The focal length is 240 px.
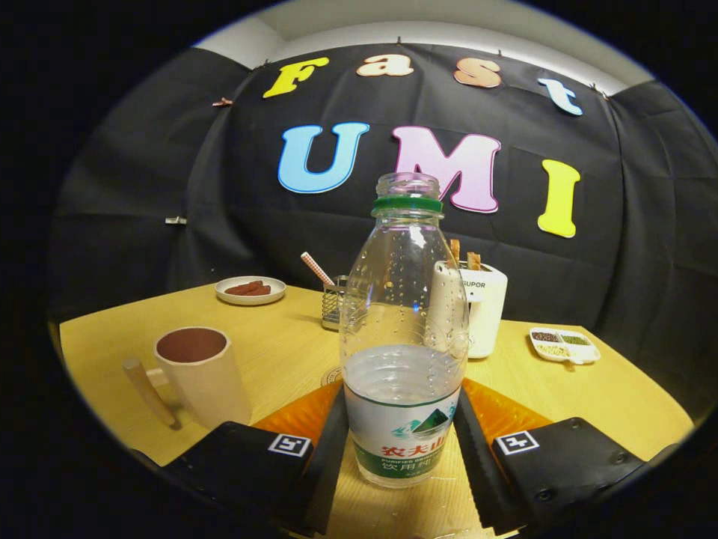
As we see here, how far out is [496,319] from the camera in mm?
323

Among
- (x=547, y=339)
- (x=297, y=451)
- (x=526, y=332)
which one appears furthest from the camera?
(x=526, y=332)

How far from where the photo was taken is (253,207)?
2.794 ft

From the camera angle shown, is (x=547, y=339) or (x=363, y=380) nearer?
(x=363, y=380)

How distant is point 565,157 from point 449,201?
475 mm

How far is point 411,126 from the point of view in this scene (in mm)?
645

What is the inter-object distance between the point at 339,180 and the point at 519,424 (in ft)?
2.575

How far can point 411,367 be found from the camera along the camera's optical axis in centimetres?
9.1

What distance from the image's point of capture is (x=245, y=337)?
392 mm

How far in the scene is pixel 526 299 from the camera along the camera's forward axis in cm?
60.2

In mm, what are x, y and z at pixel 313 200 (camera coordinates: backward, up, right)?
(-767, 257, -157)

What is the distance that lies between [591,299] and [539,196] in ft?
1.428

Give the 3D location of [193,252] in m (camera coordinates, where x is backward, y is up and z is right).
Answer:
(-0.931, 0.095, -0.767)

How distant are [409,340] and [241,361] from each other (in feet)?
1.055

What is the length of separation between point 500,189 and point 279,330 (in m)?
0.702

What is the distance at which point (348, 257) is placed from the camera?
2.469 feet

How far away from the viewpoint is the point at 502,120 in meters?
0.558

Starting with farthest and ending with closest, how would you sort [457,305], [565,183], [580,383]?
[565,183] > [580,383] > [457,305]

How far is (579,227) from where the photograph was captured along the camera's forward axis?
0.522 metres

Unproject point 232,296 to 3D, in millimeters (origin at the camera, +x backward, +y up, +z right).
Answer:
(-558, -73, -324)

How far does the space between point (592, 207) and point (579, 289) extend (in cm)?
32.2

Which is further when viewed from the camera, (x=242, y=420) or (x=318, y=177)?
(x=318, y=177)

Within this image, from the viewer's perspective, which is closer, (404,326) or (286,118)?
(404,326)
